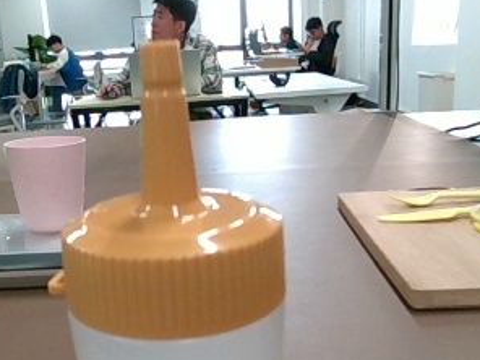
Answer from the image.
- Suppose a person claims the bottle near (171,281) is closer to the lens than the pink cup. Is that person right or wrong?
- Right.
- To bring the camera into contact with one of the pink cup or the bottle near (171,281), which needs more travel?
- The pink cup.
- Looking at this photo, which side of the bottle near (171,281) holds the pink cup, right or left?
- Left.
- If the photo were cut along a vertical line running between the pink cup and the bottle near (171,281), which piece would hold the bottle near (171,281), the right or left one?
- Right.
